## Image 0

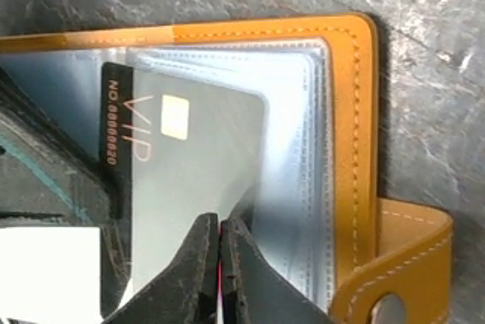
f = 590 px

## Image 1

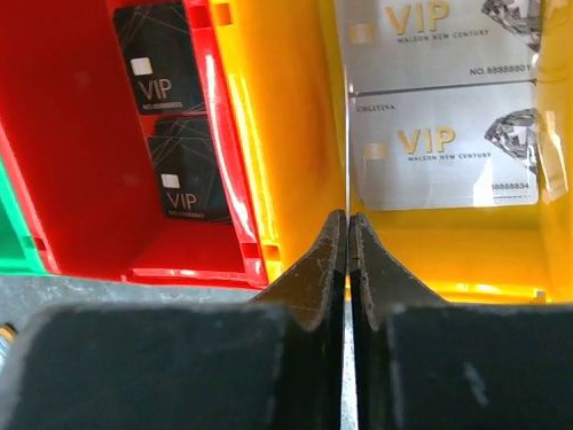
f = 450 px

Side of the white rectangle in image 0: left.
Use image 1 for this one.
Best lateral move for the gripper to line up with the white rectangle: right.
